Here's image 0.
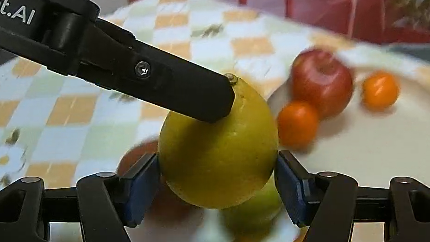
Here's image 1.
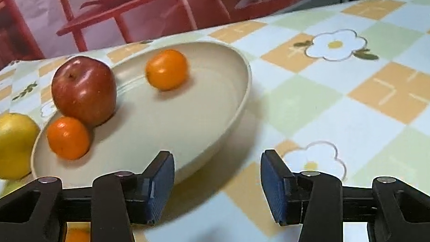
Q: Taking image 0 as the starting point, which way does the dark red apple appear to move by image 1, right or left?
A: left
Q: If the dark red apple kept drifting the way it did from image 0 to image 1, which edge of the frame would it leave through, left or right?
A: left
